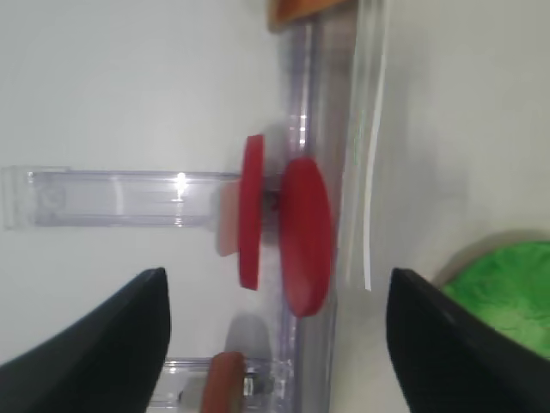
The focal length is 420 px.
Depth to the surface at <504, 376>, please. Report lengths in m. about 0.067 m
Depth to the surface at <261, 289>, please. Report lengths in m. about 0.277 m
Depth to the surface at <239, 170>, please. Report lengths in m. about 0.262 m
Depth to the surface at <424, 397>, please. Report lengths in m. about 0.095 m
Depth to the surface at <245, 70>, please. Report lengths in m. about 0.251 m
